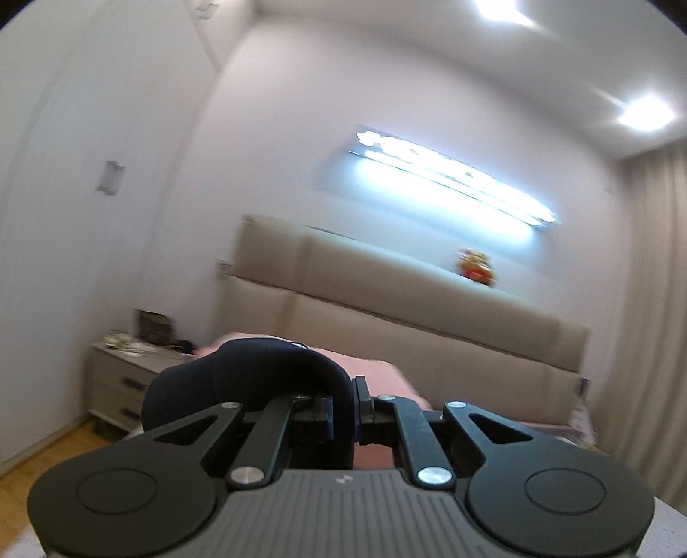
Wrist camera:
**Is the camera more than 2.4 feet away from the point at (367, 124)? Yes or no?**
yes

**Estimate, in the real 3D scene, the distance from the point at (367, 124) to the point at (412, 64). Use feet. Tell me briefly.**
1.8 feet

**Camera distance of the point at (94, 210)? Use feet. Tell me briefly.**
Maybe 2.9 feet.

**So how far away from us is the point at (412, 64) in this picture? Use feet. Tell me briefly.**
Looks like 4.6 feet.

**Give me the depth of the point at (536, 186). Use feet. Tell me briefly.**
Approximately 5.0 feet.

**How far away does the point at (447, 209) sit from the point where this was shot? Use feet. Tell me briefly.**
4.8 feet or so.

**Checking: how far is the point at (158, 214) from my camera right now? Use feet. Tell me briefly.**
Looks like 4.4 feet.

